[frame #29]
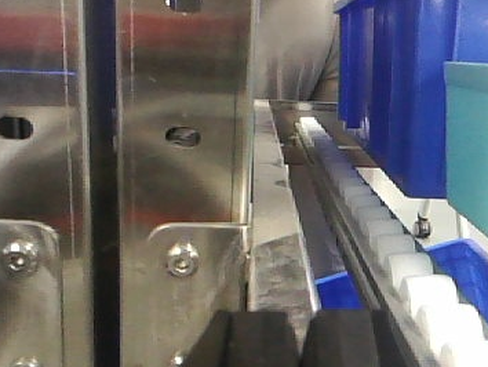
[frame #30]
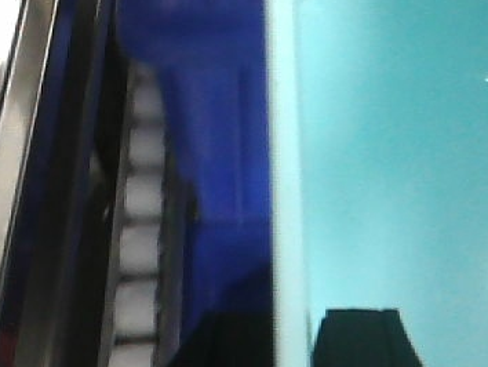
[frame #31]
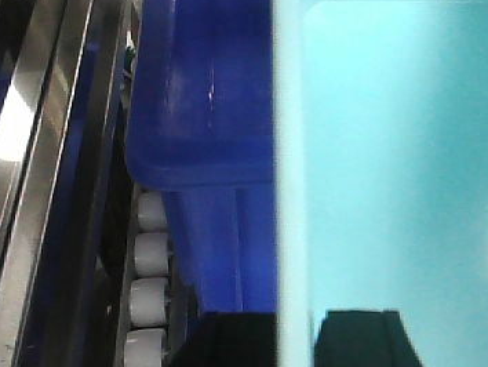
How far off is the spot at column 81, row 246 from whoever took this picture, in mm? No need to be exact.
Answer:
Roughly 489 mm
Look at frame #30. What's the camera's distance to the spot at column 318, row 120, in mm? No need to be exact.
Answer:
Roughly 220 mm
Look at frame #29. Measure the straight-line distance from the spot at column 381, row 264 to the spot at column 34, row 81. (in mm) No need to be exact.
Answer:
Roughly 260 mm
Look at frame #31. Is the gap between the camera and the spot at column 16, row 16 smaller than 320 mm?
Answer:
No
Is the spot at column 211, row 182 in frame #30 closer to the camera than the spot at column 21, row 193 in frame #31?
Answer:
Yes
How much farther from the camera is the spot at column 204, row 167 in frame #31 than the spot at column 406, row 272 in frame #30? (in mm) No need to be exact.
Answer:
75 mm
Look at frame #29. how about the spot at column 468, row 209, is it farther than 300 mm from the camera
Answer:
Yes
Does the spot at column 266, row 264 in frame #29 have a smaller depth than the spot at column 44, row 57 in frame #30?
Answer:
Yes
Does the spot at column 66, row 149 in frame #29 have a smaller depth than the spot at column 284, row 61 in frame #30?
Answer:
No
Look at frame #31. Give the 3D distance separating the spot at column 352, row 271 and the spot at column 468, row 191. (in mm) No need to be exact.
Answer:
Roughly 42 mm
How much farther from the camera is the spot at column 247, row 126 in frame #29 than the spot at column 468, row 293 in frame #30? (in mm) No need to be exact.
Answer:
49 mm
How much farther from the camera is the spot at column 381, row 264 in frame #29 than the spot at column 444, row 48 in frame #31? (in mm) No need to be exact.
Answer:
216 mm
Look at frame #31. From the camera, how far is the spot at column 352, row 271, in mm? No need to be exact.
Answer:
Roughly 199 mm
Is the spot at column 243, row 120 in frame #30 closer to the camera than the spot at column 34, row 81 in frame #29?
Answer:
No
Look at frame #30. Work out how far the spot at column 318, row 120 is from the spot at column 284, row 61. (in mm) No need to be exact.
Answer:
Roughly 122 mm
